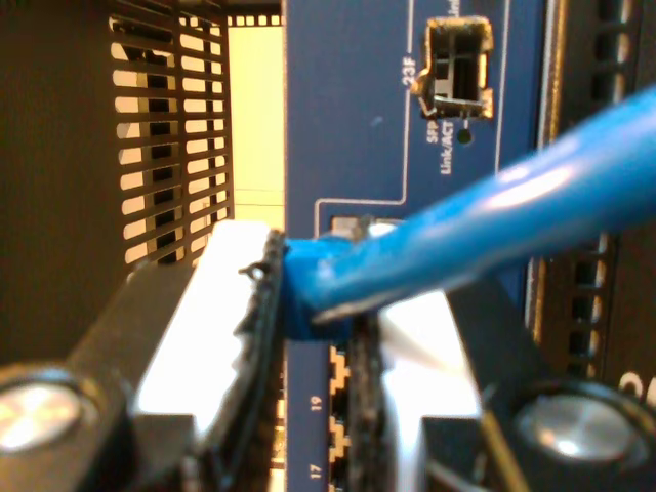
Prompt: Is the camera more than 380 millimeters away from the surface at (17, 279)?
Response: No

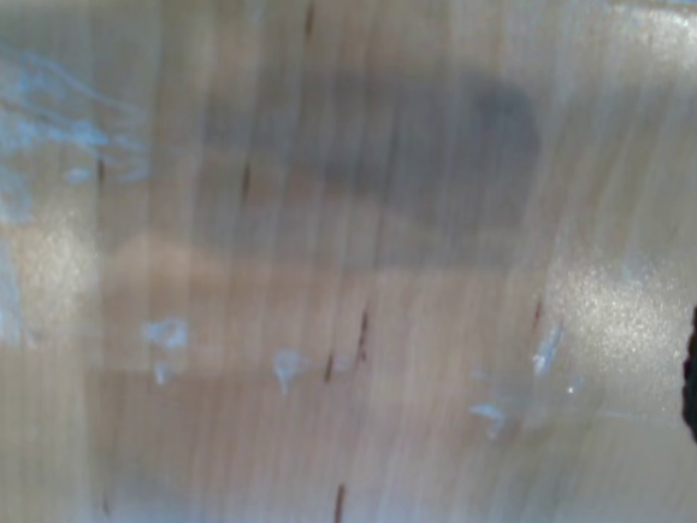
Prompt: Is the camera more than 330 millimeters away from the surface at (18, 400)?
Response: No

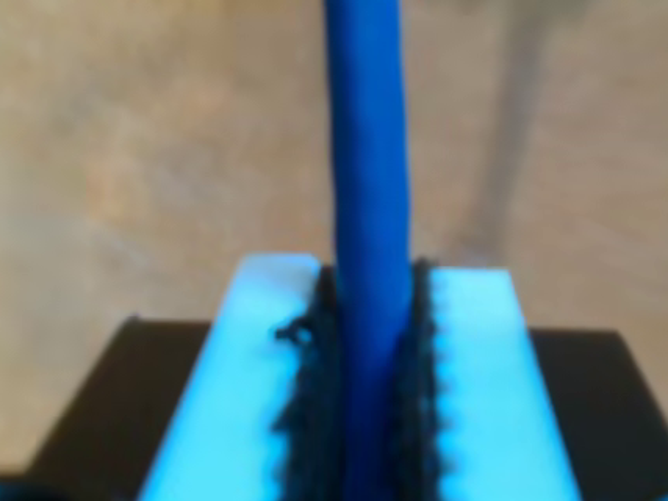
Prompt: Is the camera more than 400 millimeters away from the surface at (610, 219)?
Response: No

